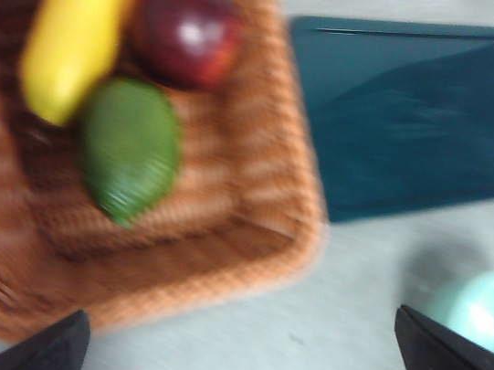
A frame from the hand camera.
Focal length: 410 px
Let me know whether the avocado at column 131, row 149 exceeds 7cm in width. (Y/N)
N
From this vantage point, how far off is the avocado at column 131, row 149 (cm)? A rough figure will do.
Somewhere near 23cm.
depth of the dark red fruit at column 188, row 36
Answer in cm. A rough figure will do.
I'd estimate 24cm.
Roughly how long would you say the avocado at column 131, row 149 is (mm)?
I'd say 82mm.
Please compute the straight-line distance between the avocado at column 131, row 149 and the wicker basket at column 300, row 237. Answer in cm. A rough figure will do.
Looks like 11cm.
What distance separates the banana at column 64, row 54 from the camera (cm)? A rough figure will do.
The depth is 23cm.
